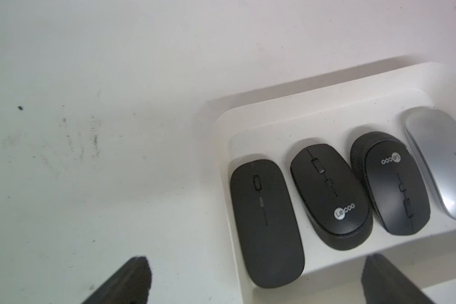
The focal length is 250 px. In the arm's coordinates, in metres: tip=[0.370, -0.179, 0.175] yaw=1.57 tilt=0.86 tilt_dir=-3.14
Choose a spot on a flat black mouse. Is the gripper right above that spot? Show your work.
Flat black mouse: at (266, 221)
Spot straight below the gripper: (260, 248)
Gap right in the picture ≈ 0.006 m
Gap up in the picture ≈ 0.022 m
Picture right, in the arm's axes = (cos(yaw), sin(yaw)) = (cos(1.57), sin(1.57)) = (0.001, 1.000)
Picture up, in the arm's axes = (-sin(yaw), cos(yaw)) = (-1.000, 0.001)
Move = gap right × picture right + gap up × picture up = 0.006 × (0.001, 1.000) + 0.022 × (-1.000, 0.001) = (-0.022, 0.006) m
Target = tip + move = (0.370, -0.179) + (-0.022, 0.006) = (0.348, -0.173) m
Distance to move = √((-0.022)² + 0.006²) = 0.023 m
Lined up (within 0.02 m)? 0.023 ≥ 0.02, so no
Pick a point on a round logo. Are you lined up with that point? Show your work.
Round logo: at (340, 213)
Spot straight below the gripper: (260, 248)
Gap right in the picture ≈ 0.077 m
Gap up in the picture ≈ 0.028 m
Picture right, in the arm's axes = (cos(yaw), sin(yaw)) = (cos(1.57), sin(1.57)) = (0.001, 1.000)
Picture up, in the arm's axes = (-sin(yaw), cos(yaw)) = (-1.000, 0.001)
Move = gap right × picture right + gap up × picture up = 0.077 × (0.001, 1.000) + 0.028 × (-1.000, 0.001) = (-0.028, 0.077) m
Target = tip + move = (0.370, -0.179) + (-0.028, 0.077) = (0.342, -0.102) m
Distance to move = √((-0.028)² + 0.077²) = 0.082 m
Lined up (within 0.02 m)? 0.082 ≥ 0.02, so no
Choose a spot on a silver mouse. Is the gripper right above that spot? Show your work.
Silver mouse: at (449, 162)
Spot straight below the gripper: (260, 248)
Gap right in the picture ≈ 0.197 m
Gap up in the picture ≈ 0.075 m
Picture right, in the arm's axes = (cos(yaw), sin(yaw)) = (cos(1.57), sin(1.57)) = (0.001, 1.000)
Picture up, in the arm's axes = (-sin(yaw), cos(yaw)) = (-1.000, 0.001)
Move = gap right × picture right + gap up × picture up = 0.197 × (0.001, 1.000) + 0.075 × (-1.000, 0.001) = (-0.075, 0.197) m
Target = tip + move = (0.370, -0.179) + (-0.075, 0.197) = (0.295, 0.018) m
Distance to move = √((-0.075)² + 0.197²) = 0.211 m
Lined up (within 0.02 m)? 0.211 ≥ 0.02, so no
